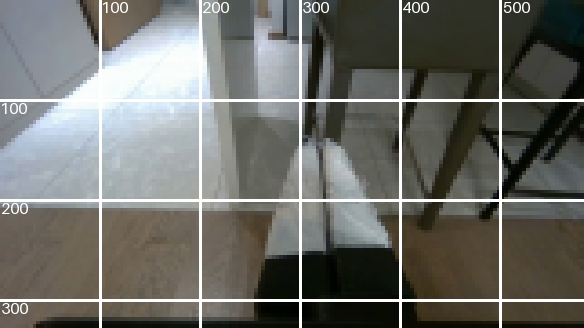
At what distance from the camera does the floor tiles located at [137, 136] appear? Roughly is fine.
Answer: I'd say 127cm.
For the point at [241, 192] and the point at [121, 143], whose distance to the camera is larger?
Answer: the point at [121, 143]
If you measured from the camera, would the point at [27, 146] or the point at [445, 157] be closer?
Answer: The point at [445, 157] is closer.
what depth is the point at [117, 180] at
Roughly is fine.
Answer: It's roughly 106cm from the lens.
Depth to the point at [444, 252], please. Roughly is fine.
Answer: That's 90cm.
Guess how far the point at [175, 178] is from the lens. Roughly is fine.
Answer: 108cm.
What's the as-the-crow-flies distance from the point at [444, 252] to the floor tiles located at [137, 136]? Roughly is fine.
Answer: My estimate is 125cm.
